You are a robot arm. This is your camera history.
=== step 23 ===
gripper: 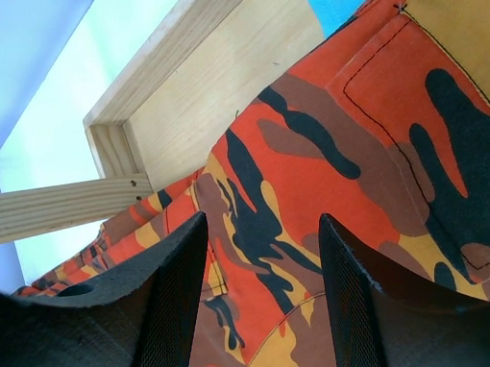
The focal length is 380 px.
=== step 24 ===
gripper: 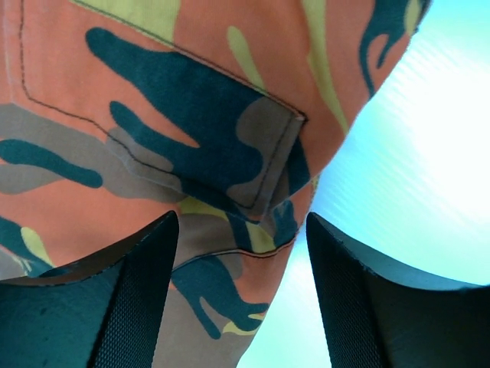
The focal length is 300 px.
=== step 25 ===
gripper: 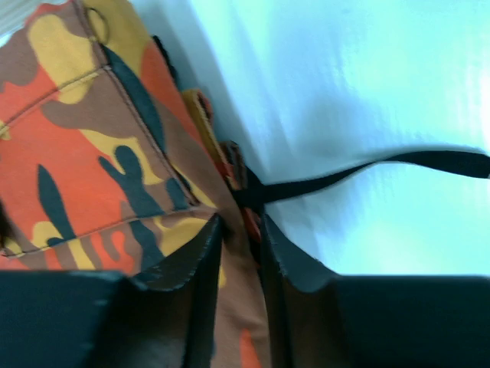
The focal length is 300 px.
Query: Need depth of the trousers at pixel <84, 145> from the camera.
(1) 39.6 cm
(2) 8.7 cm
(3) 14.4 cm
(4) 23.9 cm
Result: (3)
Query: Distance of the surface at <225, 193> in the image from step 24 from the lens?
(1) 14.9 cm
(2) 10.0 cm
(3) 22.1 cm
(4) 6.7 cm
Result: (1)
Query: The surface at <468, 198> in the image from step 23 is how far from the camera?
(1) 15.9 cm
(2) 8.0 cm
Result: (1)
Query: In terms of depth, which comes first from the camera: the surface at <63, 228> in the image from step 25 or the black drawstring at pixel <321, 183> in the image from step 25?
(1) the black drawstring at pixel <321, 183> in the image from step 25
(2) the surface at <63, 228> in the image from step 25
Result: (1)
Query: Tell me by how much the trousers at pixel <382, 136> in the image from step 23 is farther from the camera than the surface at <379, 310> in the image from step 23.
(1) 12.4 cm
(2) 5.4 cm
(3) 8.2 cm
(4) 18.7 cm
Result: (1)
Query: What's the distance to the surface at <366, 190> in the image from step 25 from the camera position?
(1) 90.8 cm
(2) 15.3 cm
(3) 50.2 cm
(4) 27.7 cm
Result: (2)
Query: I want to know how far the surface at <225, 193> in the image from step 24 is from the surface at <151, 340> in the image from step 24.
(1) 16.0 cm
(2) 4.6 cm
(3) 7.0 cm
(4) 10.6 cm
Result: (3)
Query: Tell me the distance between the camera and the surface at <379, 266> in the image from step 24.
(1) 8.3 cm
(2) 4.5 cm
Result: (1)
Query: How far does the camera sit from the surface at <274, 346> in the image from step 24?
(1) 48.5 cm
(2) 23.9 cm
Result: (2)
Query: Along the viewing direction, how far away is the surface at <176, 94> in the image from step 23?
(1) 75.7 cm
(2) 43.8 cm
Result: (2)
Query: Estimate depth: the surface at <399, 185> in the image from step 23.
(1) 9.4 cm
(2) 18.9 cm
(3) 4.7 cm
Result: (2)
